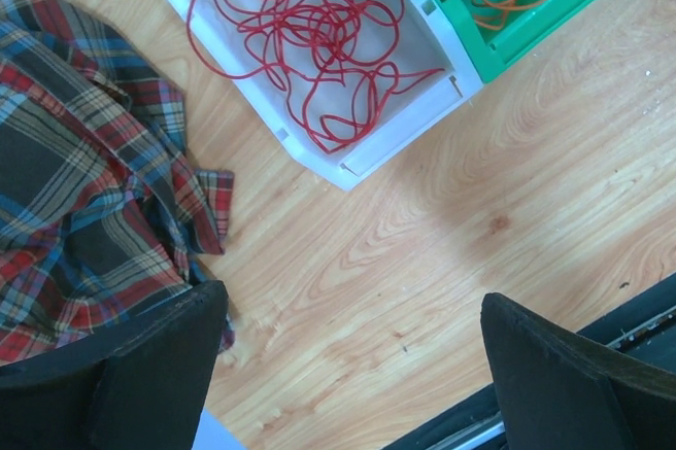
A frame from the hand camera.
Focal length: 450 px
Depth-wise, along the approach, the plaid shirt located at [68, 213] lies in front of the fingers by 14.1 centimetres.
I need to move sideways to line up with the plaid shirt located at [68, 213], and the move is 21.6 centimetres to the left.
